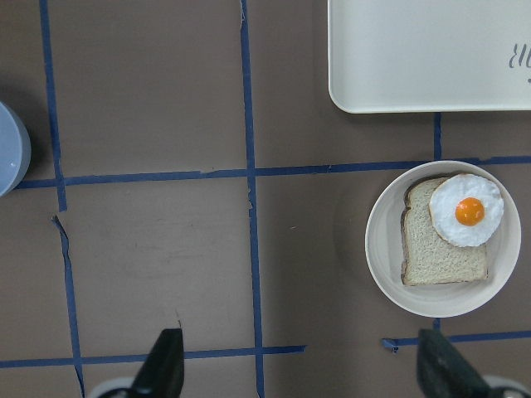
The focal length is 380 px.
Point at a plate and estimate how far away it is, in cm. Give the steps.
Position in the image: (445, 300)
Endpoints: (443, 161), (443, 317)
Apparent size = 317 - 161 = 156 px
True size ~ 19.9 cm
Depth = focal length * true size / apparent size = 380 * 19.9 / 156 = 48.5 cm
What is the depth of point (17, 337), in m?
0.503
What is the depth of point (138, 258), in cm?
49.7
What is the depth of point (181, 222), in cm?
49.5
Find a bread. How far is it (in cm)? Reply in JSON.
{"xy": [434, 261], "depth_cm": 48.8}
